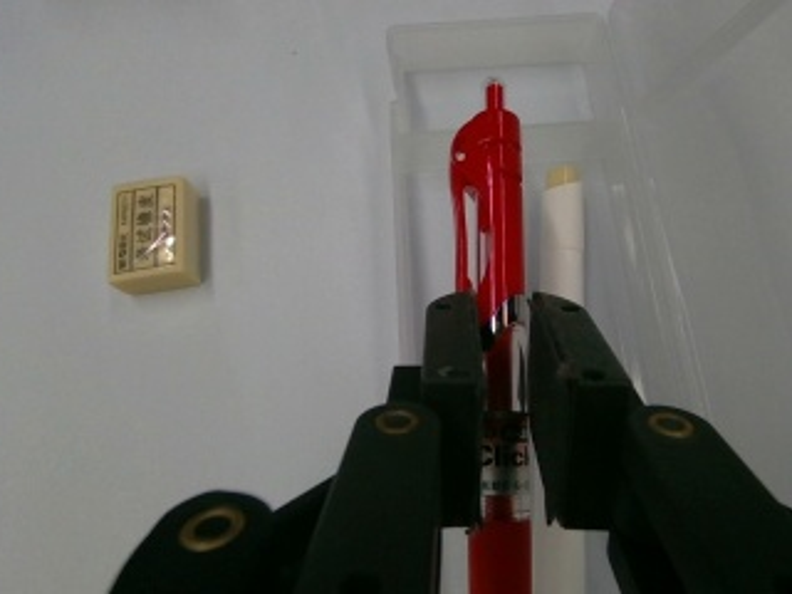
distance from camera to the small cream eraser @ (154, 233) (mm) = 158
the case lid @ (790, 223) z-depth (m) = 0.17
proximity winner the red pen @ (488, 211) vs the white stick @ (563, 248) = red pen
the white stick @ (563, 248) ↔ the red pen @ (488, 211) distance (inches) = 3
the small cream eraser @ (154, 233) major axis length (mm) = 34
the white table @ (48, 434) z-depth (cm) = 15
